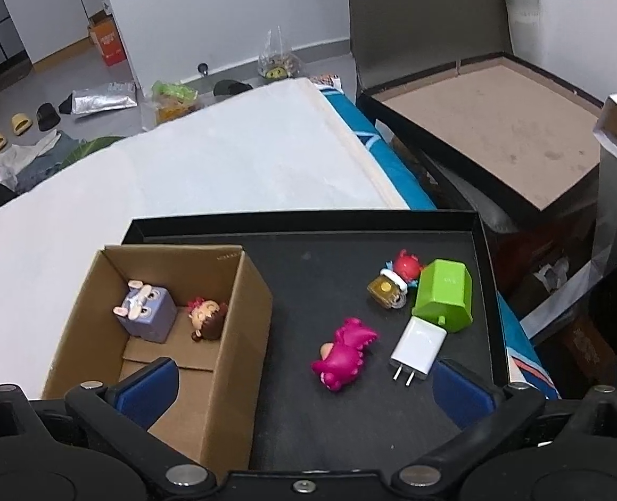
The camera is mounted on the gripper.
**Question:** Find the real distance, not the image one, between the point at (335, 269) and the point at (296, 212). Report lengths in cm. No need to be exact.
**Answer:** About 7cm

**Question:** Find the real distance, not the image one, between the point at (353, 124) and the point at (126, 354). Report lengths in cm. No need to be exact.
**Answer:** About 43cm

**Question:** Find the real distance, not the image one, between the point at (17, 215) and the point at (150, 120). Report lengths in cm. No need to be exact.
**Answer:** About 88cm

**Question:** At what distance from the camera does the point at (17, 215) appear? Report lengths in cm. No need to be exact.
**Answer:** About 54cm

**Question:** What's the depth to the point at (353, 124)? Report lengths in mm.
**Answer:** About 557mm

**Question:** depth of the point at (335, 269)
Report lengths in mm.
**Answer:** About 414mm

